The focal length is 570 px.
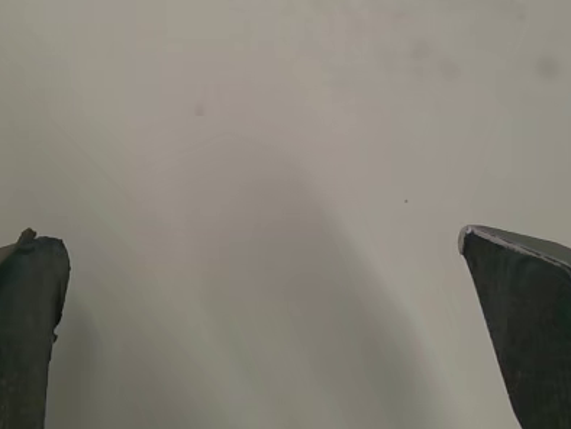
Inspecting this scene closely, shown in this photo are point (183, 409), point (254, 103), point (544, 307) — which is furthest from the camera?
point (254, 103)

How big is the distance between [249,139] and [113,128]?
0.032m

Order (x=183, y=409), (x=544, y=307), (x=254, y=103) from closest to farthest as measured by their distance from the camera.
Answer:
1. (x=544, y=307)
2. (x=183, y=409)
3. (x=254, y=103)

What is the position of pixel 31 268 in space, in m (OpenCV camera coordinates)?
(-0.038, 0.008, 0.081)

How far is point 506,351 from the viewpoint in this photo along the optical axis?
90mm

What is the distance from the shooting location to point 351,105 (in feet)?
0.459

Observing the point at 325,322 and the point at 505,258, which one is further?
the point at 325,322

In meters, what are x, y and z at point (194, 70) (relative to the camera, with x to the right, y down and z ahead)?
(-0.022, -0.035, 0.137)

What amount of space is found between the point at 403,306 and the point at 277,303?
0.089 ft

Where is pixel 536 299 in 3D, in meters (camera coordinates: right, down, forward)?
(0.034, 0.011, 0.081)

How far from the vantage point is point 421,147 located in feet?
0.455

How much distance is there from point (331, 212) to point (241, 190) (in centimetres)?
2.1

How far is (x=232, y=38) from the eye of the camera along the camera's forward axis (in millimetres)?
141

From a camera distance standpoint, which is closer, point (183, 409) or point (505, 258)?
point (505, 258)

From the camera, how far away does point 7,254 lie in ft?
0.249

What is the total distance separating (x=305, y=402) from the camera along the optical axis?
4.72 inches

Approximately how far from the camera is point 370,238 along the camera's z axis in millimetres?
130

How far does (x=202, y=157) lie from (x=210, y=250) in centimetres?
2.2

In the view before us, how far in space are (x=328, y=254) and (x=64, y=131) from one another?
6.7 centimetres

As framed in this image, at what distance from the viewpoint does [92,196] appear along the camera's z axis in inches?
4.94

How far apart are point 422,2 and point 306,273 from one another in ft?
0.258

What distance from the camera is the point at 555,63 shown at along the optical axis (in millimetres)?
150
